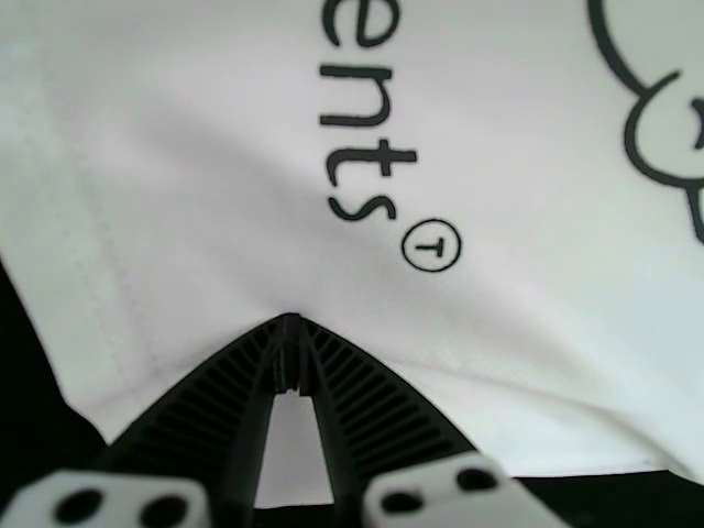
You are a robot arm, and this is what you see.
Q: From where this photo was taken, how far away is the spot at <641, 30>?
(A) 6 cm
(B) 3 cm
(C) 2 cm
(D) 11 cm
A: (D) 11 cm
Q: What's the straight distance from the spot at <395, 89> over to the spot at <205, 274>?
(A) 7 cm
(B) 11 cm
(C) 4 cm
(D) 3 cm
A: (A) 7 cm
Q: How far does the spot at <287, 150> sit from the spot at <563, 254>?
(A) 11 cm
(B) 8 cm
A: (B) 8 cm
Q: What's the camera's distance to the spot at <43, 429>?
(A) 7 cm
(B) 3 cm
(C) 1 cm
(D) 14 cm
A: (D) 14 cm
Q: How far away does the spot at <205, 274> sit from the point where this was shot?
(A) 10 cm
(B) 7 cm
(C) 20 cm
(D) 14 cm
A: (D) 14 cm
